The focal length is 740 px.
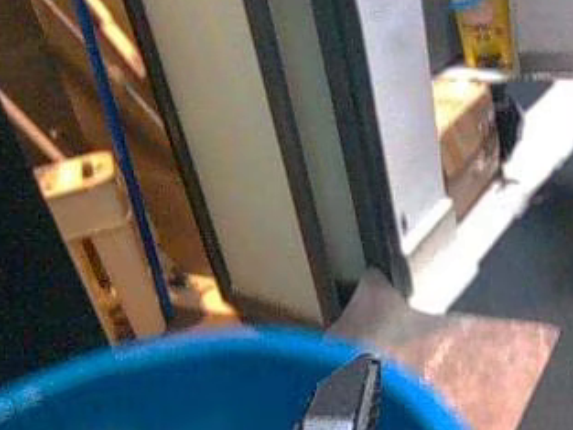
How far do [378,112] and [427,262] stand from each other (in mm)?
309

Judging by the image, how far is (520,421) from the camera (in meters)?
0.97

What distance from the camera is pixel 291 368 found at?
14.62 inches

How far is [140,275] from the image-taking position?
140.3 centimetres

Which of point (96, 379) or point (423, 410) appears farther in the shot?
point (96, 379)

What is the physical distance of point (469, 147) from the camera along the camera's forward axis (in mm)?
1502

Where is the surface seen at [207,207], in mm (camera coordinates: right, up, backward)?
(-130, 10, -1311)

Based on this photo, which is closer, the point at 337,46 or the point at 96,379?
the point at 96,379

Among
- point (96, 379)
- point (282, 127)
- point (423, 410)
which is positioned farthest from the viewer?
point (282, 127)

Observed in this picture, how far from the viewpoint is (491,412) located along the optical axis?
3.281 feet

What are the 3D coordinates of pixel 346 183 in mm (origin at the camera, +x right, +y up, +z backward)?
(101, 50, -1222)

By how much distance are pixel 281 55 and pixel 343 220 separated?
12.15 inches

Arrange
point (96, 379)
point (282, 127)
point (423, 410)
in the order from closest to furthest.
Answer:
point (423, 410) < point (96, 379) < point (282, 127)

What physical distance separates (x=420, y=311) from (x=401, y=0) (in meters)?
0.52

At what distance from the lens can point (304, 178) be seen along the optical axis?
1.09m

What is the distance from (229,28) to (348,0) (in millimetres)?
184

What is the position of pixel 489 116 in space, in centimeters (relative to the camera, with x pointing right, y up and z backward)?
(43.5, 21.2, -156.6)

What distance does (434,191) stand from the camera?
4.458 ft

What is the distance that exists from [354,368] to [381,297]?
1.15 metres

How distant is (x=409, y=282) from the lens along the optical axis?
1287mm

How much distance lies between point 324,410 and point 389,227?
117.2 centimetres

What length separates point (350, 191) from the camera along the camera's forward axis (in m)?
1.23

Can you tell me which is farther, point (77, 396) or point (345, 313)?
point (345, 313)
